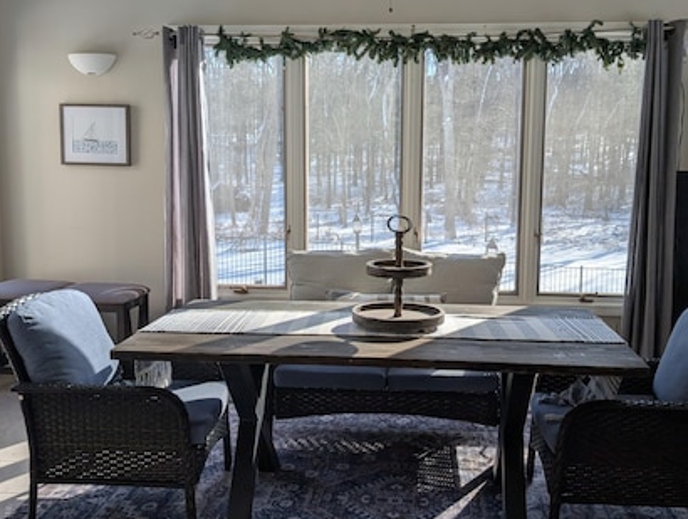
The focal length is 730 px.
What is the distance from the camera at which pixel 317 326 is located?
3095mm

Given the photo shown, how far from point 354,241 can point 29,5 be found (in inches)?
101

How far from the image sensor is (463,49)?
4.40 m

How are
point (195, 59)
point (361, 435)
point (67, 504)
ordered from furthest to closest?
point (195, 59)
point (361, 435)
point (67, 504)

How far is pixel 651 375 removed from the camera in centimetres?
292

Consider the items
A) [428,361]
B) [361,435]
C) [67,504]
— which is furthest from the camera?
[361,435]

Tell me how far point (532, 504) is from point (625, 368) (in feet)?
2.80

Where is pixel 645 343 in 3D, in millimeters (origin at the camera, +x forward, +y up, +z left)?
(4315, -496, -1786)

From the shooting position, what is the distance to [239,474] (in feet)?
9.50

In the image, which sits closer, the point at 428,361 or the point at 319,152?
the point at 428,361

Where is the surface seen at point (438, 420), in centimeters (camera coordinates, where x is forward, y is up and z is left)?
(400, -87, -52)

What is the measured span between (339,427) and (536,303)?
1590mm

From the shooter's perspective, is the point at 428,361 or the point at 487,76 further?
the point at 487,76

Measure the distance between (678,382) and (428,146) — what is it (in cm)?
237

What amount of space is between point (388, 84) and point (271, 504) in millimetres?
2670

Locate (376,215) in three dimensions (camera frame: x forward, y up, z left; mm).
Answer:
(4724, 283, -212)

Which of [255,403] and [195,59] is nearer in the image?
[255,403]

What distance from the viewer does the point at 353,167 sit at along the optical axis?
15.4ft

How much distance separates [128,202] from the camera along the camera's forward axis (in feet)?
15.9

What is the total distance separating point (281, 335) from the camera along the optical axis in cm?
296

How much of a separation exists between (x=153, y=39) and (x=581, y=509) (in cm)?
367

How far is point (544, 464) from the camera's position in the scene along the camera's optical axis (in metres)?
2.83

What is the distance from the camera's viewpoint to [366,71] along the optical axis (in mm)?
4601
